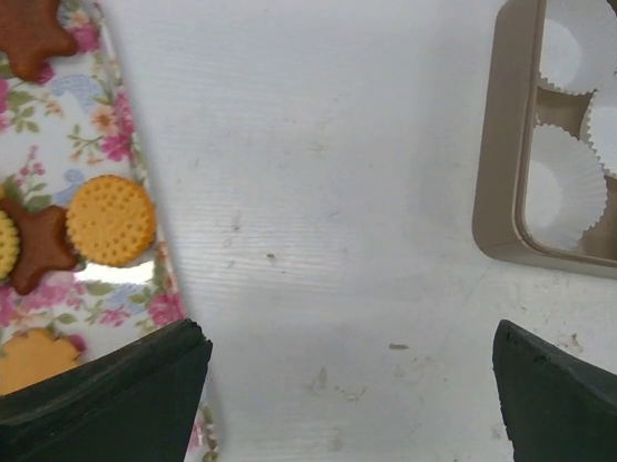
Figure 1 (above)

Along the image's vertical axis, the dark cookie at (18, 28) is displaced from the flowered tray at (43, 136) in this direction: up.
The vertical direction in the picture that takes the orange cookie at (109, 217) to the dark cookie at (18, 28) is up.
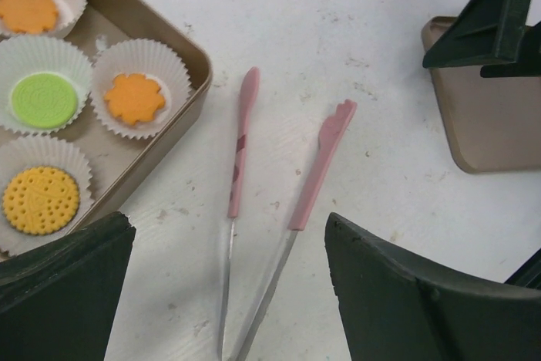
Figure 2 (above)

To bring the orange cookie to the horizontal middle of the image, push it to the right.
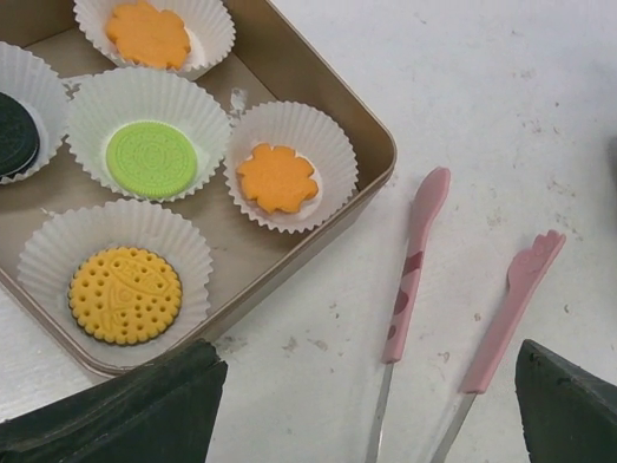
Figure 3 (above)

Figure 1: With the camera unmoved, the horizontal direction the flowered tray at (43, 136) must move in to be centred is right.
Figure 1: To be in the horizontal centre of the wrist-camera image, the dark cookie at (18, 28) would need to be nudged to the right.
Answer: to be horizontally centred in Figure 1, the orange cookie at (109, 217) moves right.
